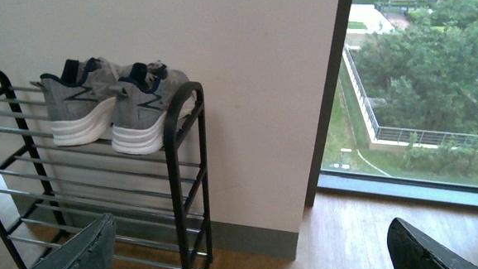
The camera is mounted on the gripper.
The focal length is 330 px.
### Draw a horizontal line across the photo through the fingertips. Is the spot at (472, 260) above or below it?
Below.

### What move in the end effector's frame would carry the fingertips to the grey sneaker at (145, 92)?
Left by 0.134 m / down by 0.106 m / forward by 0.412 m.

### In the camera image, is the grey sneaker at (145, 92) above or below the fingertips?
Above.

